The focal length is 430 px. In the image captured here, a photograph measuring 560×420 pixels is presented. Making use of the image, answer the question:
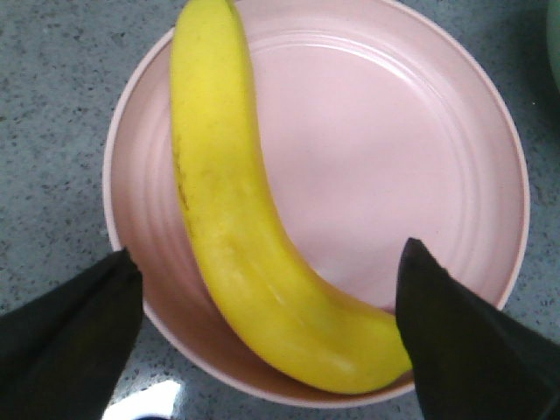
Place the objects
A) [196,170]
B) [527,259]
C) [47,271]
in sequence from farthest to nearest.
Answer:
[527,259]
[47,271]
[196,170]

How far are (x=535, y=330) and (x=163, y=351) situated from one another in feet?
0.601

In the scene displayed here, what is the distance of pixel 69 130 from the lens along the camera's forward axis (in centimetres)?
21.2

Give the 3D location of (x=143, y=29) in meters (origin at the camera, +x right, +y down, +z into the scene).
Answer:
(-0.074, -0.086, 0.231)

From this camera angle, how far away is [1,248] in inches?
7.68

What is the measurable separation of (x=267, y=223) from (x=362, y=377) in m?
0.068

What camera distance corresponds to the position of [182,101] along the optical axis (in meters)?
0.175

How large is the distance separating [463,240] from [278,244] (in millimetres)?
110

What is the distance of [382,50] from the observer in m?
0.228

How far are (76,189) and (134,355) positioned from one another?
8.2 cm

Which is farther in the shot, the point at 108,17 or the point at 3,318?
the point at 108,17

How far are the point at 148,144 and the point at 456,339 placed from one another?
0.525 ft

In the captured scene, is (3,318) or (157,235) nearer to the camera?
(3,318)

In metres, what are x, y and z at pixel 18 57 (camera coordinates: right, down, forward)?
(-0.132, -0.067, 0.218)

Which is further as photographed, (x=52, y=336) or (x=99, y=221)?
(x=99, y=221)

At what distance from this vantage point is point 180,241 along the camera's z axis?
0.190 m

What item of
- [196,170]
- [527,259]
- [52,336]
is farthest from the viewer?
[527,259]

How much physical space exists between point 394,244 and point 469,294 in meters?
0.132

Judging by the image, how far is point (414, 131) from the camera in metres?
0.232

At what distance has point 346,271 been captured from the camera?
210mm

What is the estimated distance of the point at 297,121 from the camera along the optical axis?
225 mm

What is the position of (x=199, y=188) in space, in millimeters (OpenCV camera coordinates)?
(-31, -1, 165)

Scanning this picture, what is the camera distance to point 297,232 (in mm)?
212
